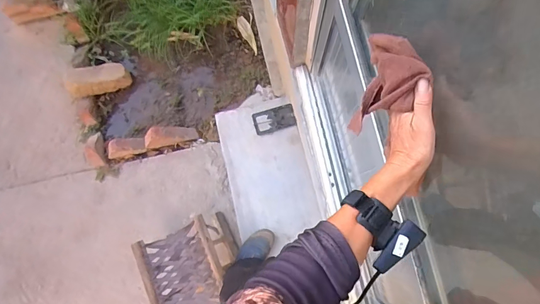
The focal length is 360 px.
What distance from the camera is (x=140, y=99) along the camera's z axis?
5.154 ft

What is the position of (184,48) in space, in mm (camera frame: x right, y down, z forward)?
(-368, -447, 1581)

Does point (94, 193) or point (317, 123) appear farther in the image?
point (94, 193)

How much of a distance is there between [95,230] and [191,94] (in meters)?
0.694

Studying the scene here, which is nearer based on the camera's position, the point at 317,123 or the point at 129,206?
the point at 317,123

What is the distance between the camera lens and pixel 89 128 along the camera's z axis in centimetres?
154.2

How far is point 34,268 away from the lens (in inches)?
60.46

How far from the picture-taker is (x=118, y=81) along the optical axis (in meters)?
1.531

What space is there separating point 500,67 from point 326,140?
3.435 feet

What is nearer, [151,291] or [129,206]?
[151,291]

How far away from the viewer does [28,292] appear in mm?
1488

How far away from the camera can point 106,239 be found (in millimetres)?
1524

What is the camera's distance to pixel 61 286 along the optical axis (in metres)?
1.533

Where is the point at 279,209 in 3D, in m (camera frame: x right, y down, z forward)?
(0.035, 0.216, 1.343)

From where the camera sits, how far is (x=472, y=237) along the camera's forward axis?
1209mm

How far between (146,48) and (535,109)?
5.585 ft

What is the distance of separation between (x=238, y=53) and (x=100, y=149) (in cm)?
71.8

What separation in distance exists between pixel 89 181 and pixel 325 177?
0.994 m

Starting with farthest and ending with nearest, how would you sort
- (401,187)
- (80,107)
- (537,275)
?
(80,107), (537,275), (401,187)

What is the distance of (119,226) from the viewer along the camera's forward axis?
153.2 centimetres

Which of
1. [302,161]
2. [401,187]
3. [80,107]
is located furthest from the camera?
[80,107]

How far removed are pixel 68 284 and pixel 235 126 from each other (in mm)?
968

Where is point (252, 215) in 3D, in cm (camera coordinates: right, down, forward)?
(-6.5, 23.5, 133.6)
